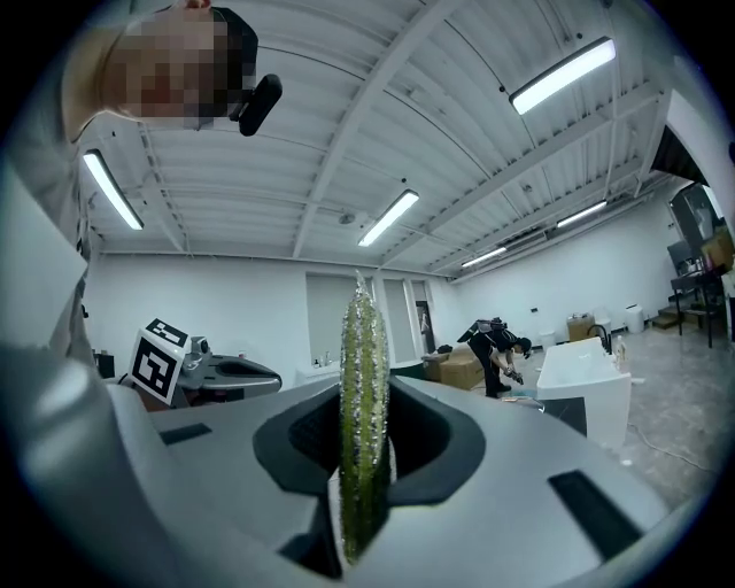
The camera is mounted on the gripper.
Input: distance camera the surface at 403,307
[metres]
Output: 4.455 m.
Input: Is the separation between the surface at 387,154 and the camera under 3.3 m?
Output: Yes.
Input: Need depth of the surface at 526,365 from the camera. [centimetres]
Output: Approximately 283.3 cm.
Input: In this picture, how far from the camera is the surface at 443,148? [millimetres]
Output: Maybe 1446 mm.
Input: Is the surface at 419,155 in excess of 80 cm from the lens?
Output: Yes.
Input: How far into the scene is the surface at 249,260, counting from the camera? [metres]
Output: Somewhere near 2.766 m.
